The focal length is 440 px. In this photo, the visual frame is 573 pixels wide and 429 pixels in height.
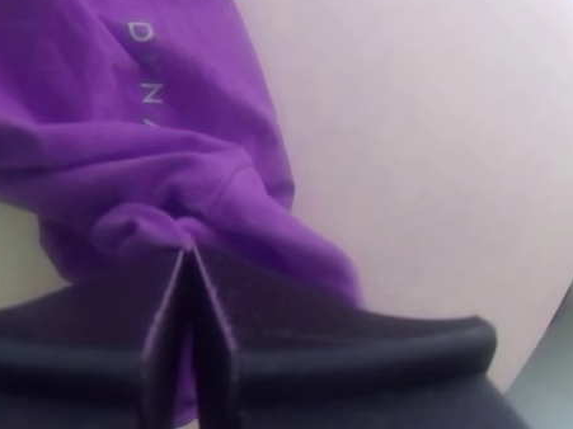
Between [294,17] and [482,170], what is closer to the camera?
[294,17]

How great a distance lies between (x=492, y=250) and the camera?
0.319 metres

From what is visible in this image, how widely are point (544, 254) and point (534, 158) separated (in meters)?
0.091

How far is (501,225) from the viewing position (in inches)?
12.54

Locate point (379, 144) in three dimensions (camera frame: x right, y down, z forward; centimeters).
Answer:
(5.8, -4.1, 26.2)

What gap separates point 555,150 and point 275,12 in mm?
283

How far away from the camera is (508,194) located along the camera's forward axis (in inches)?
12.48

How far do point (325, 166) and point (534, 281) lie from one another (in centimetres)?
24.9

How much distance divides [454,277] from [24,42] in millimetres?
303

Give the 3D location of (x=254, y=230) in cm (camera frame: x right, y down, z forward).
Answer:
(-1.0, 0.5, 13.9)

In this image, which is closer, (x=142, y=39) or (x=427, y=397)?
(x=427, y=397)

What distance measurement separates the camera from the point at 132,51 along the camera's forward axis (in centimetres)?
16.1

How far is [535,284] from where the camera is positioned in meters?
0.353

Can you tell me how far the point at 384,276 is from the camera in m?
0.280

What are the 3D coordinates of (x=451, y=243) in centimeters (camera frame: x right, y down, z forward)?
(11.9, 2.4, 29.9)

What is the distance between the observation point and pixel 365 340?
4.6 centimetres

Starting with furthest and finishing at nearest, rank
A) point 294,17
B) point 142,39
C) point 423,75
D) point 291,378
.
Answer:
1. point 423,75
2. point 294,17
3. point 142,39
4. point 291,378

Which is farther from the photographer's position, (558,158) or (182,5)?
(558,158)

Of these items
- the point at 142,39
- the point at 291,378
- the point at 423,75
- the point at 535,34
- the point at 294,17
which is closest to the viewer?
the point at 291,378

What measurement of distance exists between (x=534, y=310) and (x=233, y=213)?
0.354 metres

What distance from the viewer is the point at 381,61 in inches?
10.02

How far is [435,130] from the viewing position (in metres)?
0.277

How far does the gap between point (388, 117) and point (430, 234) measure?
0.281ft
